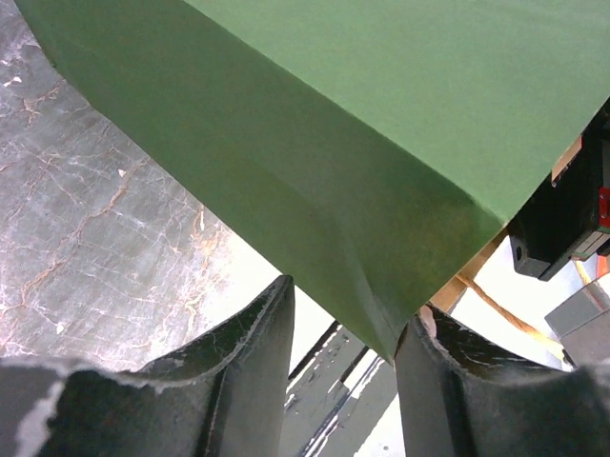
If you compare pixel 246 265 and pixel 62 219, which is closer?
pixel 62 219

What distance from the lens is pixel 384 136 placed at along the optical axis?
0.267 ft

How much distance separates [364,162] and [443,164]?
0.018 meters

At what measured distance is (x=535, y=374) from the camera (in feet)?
0.189

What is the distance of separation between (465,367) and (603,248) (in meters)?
0.147

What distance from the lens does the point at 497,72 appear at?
0.091 metres

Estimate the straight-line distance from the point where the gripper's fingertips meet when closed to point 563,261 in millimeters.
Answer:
118

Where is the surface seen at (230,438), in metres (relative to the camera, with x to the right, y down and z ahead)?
(-0.012, 0.033, 0.066)

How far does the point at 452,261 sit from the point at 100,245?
25.9cm

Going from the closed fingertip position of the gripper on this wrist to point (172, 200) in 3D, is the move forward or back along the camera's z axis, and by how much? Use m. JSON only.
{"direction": "forward", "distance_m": 0.158}

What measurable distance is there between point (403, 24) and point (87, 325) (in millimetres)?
272

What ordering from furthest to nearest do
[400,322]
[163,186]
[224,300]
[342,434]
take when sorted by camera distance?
[342,434] > [224,300] > [163,186] > [400,322]

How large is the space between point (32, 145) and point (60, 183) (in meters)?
0.026

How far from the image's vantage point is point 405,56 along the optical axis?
9.4cm

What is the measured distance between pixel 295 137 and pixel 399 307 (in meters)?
0.051

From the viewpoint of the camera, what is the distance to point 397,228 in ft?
0.302

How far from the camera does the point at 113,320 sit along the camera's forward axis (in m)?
0.291

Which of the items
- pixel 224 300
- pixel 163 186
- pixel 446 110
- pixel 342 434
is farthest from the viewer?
pixel 342 434

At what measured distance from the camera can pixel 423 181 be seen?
80 mm

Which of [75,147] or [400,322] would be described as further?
[75,147]

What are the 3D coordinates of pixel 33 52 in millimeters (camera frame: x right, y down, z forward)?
(-161, -105, 262)

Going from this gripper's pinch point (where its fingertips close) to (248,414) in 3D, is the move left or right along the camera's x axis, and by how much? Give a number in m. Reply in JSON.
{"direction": "left", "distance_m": 0.023}

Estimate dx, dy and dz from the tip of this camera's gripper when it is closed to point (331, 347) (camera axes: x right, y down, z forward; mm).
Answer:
(12, 93, 238)

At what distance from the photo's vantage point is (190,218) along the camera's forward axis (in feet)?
1.031

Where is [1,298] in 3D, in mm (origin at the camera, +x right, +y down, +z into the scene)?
(-178, 41, 259)

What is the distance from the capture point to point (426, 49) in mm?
95

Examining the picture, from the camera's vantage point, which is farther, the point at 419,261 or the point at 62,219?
the point at 62,219
